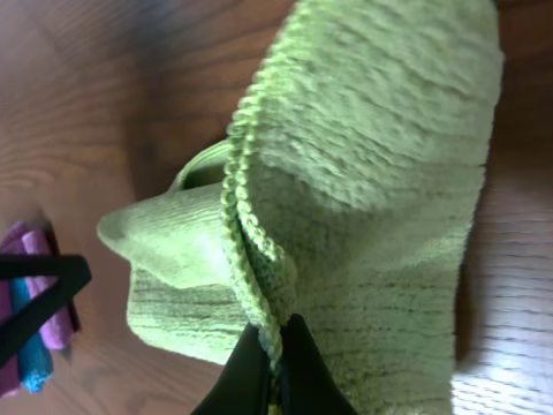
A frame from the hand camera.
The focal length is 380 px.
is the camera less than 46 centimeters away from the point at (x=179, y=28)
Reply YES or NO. YES
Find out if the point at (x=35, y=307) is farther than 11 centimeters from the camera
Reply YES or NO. YES
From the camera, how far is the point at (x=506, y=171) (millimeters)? around 122 millimeters
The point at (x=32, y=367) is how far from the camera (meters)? around 0.373 meters
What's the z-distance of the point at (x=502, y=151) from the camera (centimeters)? around 12.2 centimeters
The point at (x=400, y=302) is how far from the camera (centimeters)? around 13.0 centimeters
